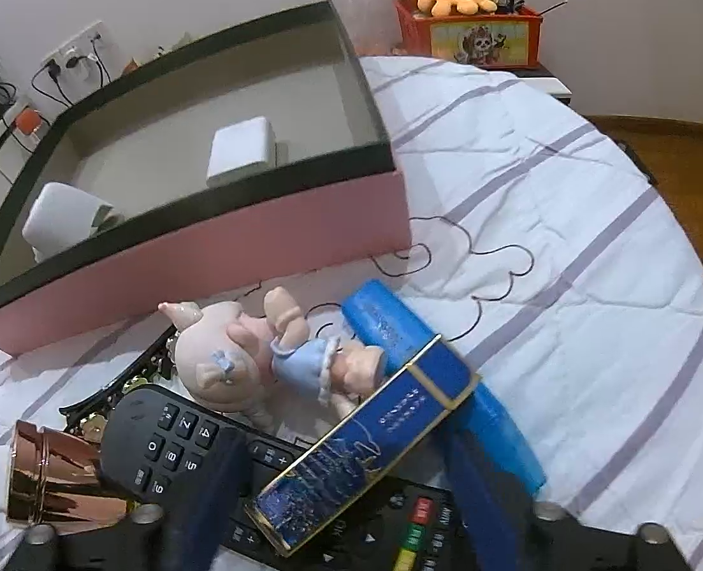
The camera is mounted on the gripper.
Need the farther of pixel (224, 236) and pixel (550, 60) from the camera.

Pixel (550, 60)

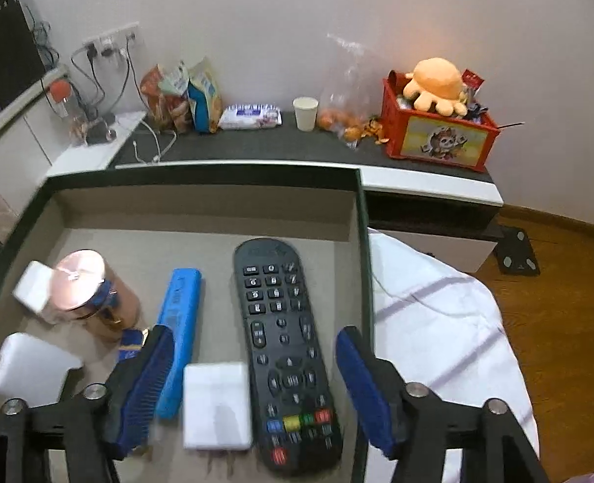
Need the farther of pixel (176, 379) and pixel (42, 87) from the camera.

Pixel (42, 87)

